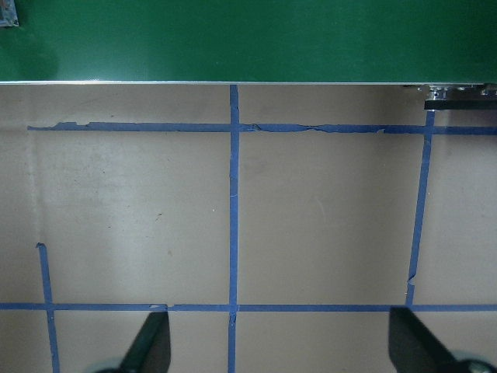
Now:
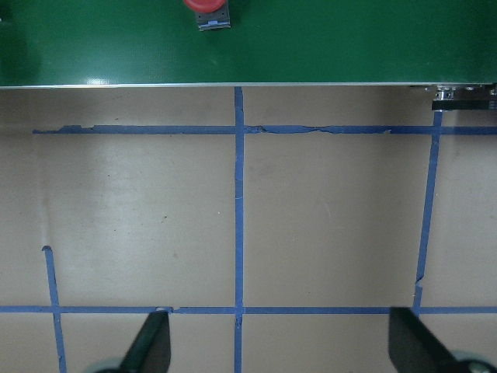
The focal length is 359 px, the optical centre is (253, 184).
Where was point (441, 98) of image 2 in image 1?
[433, 98]
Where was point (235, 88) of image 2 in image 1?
[231, 87]
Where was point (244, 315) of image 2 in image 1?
[238, 312]
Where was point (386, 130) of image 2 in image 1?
[379, 129]
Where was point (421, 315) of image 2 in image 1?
[415, 313]
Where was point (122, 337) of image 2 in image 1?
[116, 335]
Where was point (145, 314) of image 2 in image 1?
[140, 312]
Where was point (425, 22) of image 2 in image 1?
[417, 23]
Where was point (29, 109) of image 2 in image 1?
[25, 106]
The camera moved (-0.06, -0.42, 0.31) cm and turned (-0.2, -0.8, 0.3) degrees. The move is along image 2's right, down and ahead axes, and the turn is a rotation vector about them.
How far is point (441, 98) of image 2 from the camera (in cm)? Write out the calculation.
In image 1: (433, 98)
Lens distortion: small
Without the rotation = (433, 98) rotated by (0.2, 0.8, -0.3) degrees = (439, 95)
Disparity in y = 95 - 98 = -3 px, too small to triangulate
Estimated depth: about 38.3 cm
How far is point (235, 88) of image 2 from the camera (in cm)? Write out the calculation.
In image 1: (231, 87)
Lens distortion: small
Without the rotation = (231, 87) rotated by (0.2, 0.8, -0.3) degrees = (235, 86)
Disparity in y = 86 - 88 = -2 px, too small to triangulate
Estimated depth: about 41.7 cm
